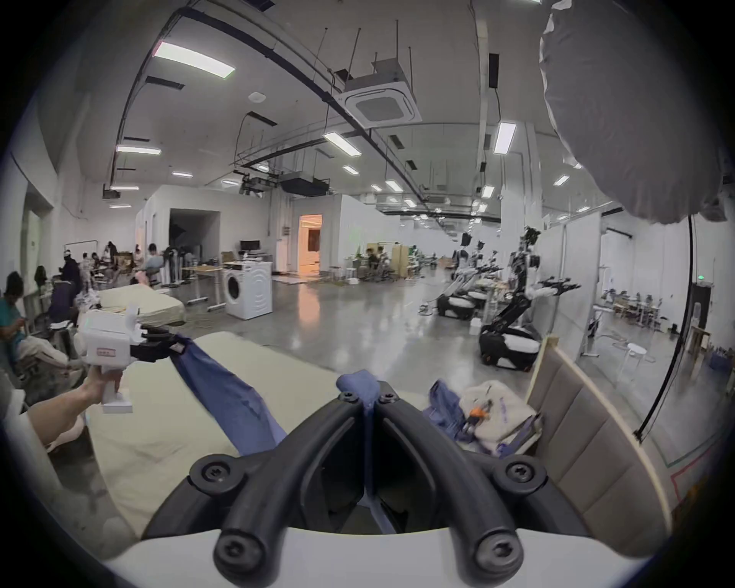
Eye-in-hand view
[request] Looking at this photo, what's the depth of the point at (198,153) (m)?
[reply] 4.79 metres
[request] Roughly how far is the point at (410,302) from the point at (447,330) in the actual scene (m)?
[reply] 1.74 metres
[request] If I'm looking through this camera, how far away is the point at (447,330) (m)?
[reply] 3.18 metres
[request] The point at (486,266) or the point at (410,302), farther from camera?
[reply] the point at (410,302)
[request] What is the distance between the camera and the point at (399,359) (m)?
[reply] 2.25 metres
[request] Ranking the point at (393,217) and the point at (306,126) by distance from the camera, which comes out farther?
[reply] the point at (393,217)
